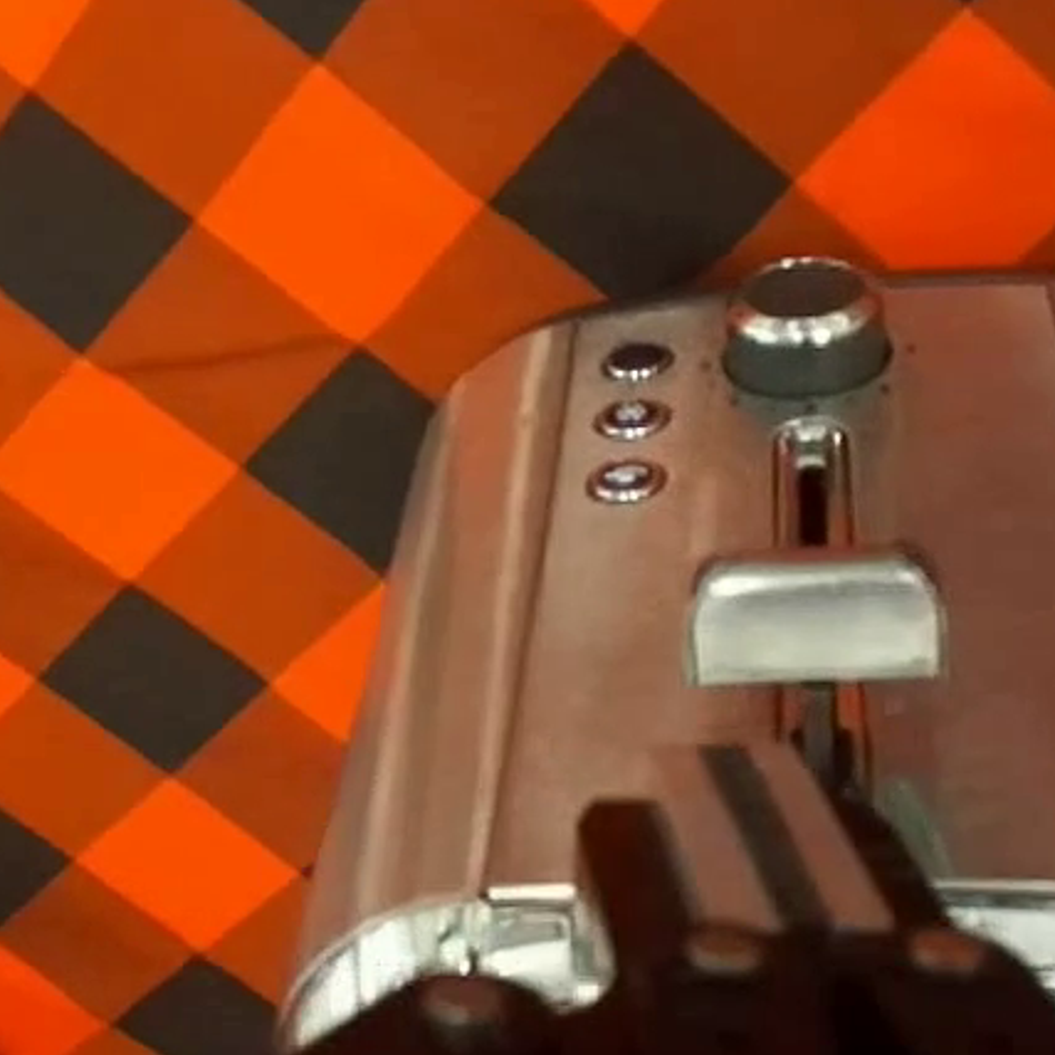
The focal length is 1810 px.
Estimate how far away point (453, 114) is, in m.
0.351
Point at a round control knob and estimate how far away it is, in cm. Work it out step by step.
Pixel: (804, 352)
Edge pixels: (730, 328), (883, 328)
Apparent size = 883 - 730 = 153 px
Actual size: about 2.5 cm
Depth = focal length * actual size / apparent size = 1810 * 2.5 / 153 = 29.6 cm
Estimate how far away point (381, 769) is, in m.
0.273
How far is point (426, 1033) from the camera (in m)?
0.118
